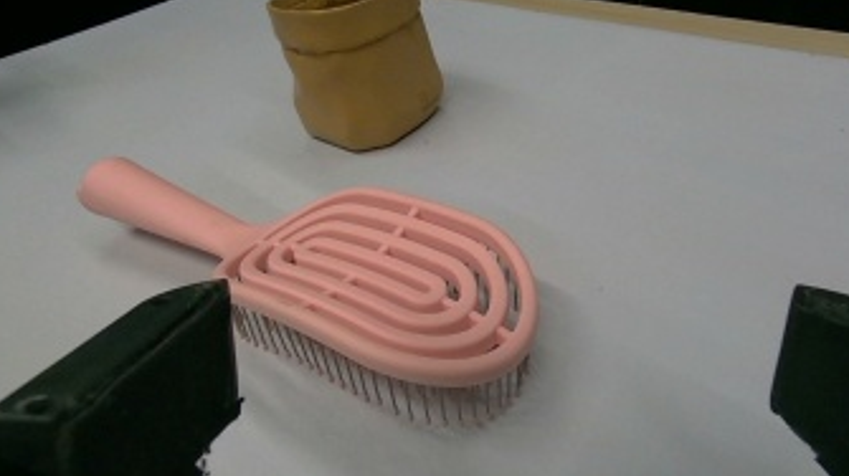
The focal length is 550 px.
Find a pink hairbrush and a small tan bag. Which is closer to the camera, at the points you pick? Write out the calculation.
Pink hairbrush: at (361, 277), depth ≈ 17.8 cm
Small tan bag: at (356, 67), depth ≈ 27.1 cm
Comparison: 17.8 < 27.1
Closer: pink hairbrush
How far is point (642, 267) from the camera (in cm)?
21.6
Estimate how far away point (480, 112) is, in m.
0.324
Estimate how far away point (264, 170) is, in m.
0.303
